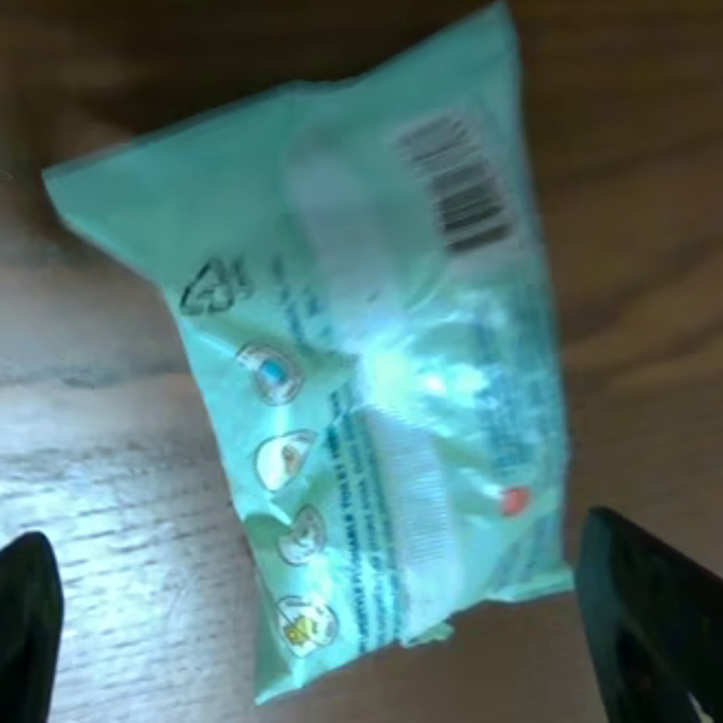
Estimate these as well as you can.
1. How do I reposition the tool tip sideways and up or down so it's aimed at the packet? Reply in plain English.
Slide 0.3 centimeters right and 3.9 centimeters up.
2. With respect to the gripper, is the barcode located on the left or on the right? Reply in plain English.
I'd say right.
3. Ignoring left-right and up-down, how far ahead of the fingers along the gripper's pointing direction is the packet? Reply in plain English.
4.2 centimeters forward.
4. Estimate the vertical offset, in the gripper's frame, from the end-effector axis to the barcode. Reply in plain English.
Move 4.8 centimeters up.
